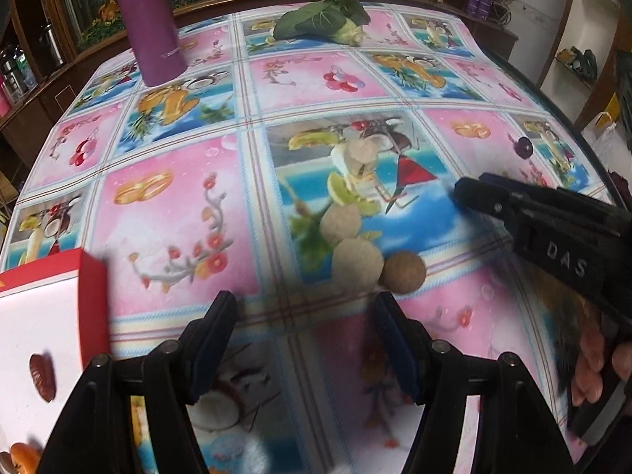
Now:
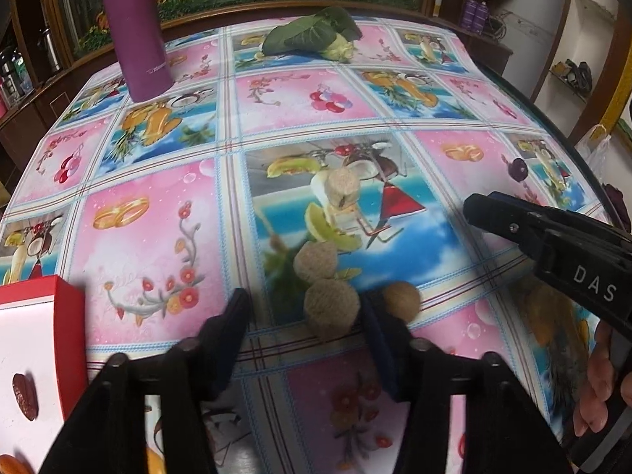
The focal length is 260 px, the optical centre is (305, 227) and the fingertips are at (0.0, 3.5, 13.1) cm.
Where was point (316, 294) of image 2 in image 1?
[342, 254]
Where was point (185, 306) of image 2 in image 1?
[214, 271]
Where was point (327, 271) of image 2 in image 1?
[352, 232]
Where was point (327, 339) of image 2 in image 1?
[354, 296]
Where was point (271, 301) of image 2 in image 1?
[298, 261]
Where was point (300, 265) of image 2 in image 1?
[325, 227]
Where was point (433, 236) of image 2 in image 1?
[445, 204]
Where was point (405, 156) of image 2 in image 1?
[417, 131]
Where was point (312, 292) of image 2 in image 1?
[338, 251]
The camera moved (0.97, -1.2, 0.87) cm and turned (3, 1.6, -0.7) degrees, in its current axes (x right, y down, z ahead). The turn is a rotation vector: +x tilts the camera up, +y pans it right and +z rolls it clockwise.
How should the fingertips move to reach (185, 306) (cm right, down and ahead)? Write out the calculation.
In image 1: (214, 271)
Lens distortion: too large to triangulate
Depth ≈ 12.3 cm
Right of the camera ≈ -6.4 cm
Down from the camera ≈ 4.2 cm
From the fingertips = (right, down, depth) - fingertips = (-6.4, 4.2, 12.3) - (0.0, 3.5, 13.1) = (-6.4, 0.7, -0.8) cm
Between the fingers? no
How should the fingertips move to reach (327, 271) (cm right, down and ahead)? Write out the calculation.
In image 1: (352, 232)
Lens distortion: small
Without the rotation = (352, 232) rotated by (-3, -1.6, 0.7) degrees = (344, 246)
Disparity in y = 246 - 271 = -25 px
Pixels from centre = 246 - 227 = 19 px
Depth = (focal length · move down - pixels from centre · move ahead) / disparity = (260 · (-1.2) - 19 · 0.87) / (-25) = (-312 - 16.53) / (-25) = -328.53 / (-25) = 13.1 cm
Right of the camera = (x - centre x) · depth / focal length = (327 - 305) · 13.1 / 260 = 1.1 cm
Down from the camera = (y - centre y) · depth / focal length = (271 - 227) · 13.1 / 260 = 2.2 cm
From the fingertips = (right, down, depth) - fingertips = (1.1, 2.2, 13.1) - (0.0, 3.5, 13.1) = (1.1, -1.3, 0.0) cm
Between the fingers? maybe
